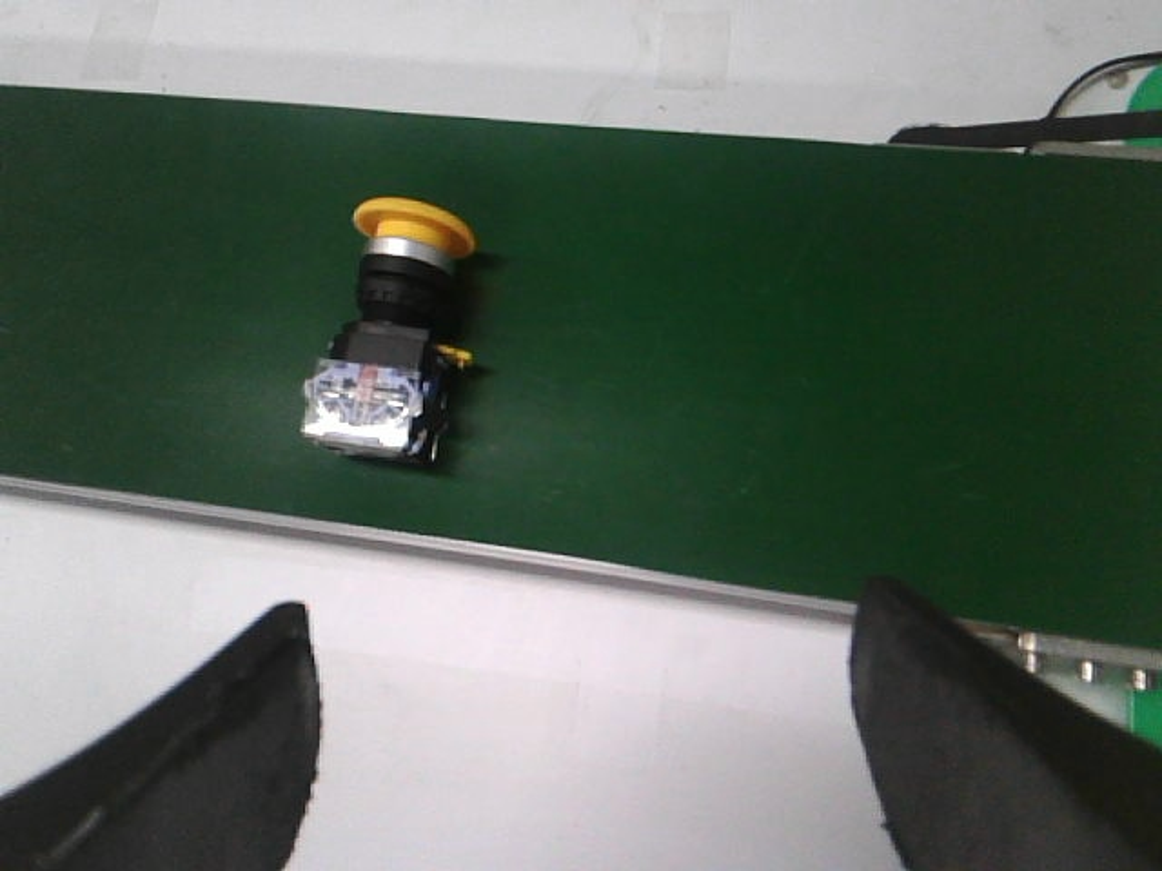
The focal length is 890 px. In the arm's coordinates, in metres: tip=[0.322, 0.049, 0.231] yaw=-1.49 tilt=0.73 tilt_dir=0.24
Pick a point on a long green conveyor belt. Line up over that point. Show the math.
Long green conveyor belt: pixel (801, 367)
Where the gripper would land: (675, 715)
Gap right in the picture ≈ 0.048 m
Gap up in the picture ≈ 0.096 m
Picture right, in the arm's axes = (cos(yaw), sin(yaw)) = (cos(-1.49), sin(-1.49)) = (0.081, -0.997)
Picture up, in the arm's axes = (-sin(yaw), cos(yaw)) = (0.997, 0.081)
Move = gap right × picture right + gap up × picture up = 0.048 × (0.081, -0.997) + 0.096 × (0.997, 0.081) = (0.100, -0.040) m
Goal = tip + move = (0.322, 0.049) + (0.100, -0.040) = (0.422, 0.009) m
Distance to move = √(0.100² + (-0.040)²) = 0.108 m
Lined up before the move (within 0.02 m)? 0.108 ≥ 0.02, so no
